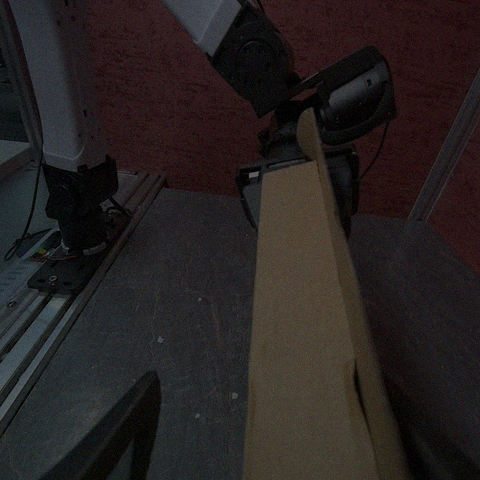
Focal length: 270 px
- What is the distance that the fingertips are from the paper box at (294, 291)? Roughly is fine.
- The fingertips are 34mm from the paper box at (294, 291).
